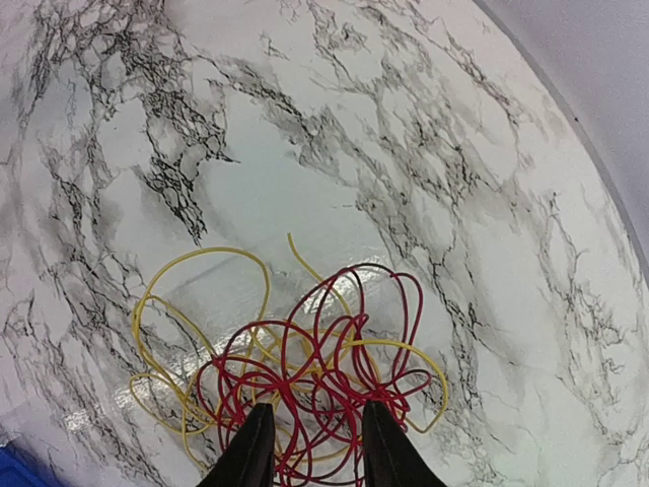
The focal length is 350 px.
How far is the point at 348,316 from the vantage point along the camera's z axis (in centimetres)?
20.3

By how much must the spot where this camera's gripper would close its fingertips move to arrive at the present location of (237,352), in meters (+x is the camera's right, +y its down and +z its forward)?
(-0.047, 0.013, 0.100)

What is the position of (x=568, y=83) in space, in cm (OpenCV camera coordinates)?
(24.3, -15.1, 25.2)

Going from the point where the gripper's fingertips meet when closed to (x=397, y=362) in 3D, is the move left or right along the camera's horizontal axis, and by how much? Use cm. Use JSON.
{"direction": "right", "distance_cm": 4.8}

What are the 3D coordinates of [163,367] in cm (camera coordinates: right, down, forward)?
(-9.2, 7.7, 18.8)

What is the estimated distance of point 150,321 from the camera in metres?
0.19

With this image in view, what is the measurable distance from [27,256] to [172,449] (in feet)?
0.55

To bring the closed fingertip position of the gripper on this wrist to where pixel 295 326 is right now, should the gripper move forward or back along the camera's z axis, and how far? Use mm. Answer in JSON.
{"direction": "forward", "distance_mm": 100}

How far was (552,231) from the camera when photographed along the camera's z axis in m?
0.23

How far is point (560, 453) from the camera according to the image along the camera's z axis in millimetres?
193

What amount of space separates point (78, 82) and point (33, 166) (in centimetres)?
7.8

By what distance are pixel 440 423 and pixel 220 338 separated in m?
0.15

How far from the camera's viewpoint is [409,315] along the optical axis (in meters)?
0.21

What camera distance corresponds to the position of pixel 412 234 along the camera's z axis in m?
0.21

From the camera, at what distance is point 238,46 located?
0.768 ft

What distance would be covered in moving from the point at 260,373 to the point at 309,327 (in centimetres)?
4.0

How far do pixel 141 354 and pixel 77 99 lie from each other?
0.20 meters

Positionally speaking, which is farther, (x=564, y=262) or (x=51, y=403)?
(x=564, y=262)

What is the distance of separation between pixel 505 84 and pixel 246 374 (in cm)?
29.6

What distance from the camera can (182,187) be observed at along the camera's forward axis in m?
0.21

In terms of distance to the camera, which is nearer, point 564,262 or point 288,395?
point 288,395

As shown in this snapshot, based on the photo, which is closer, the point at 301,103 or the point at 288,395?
the point at 288,395

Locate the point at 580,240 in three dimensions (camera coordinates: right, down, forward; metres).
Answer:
(0.213, 0.000, 0.226)

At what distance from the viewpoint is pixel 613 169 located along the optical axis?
0.24 metres

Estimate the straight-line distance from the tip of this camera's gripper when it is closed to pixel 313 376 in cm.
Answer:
10.1
